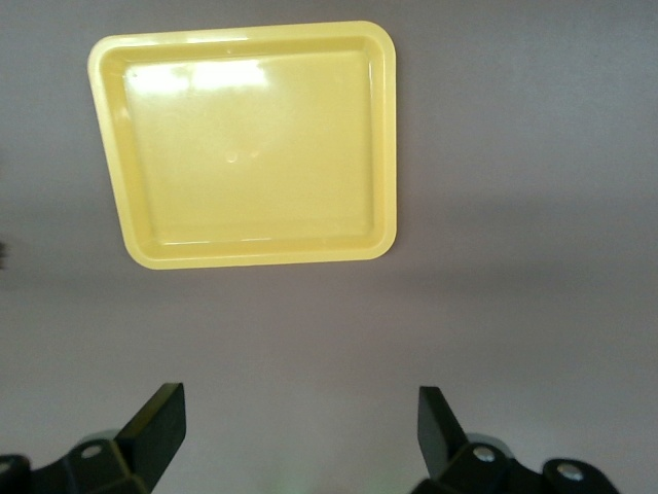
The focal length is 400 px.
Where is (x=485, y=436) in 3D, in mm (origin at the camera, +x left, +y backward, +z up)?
(-234, -598, -285)

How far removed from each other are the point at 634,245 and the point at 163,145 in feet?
1.99

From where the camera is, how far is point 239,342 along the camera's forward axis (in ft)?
1.82

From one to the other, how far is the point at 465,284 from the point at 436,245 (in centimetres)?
6.9

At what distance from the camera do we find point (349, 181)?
49.0cm

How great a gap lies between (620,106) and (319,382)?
51.7 centimetres

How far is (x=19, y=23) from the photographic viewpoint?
442mm

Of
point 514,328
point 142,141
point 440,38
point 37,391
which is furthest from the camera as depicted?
point 37,391

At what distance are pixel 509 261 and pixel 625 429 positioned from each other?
1.111 ft

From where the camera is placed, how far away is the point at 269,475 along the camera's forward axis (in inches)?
24.61

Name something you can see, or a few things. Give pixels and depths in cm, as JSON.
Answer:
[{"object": "yellow tray", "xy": [386, 133], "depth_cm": 44.9}]

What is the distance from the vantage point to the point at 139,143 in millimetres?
477

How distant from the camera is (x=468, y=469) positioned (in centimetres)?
9.9

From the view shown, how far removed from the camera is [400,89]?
0.46 meters

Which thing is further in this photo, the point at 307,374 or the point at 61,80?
the point at 307,374

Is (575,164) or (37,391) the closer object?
(575,164)

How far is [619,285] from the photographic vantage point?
1.723 feet

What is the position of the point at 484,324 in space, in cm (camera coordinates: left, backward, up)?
(-21.0, -54.3, -10.4)
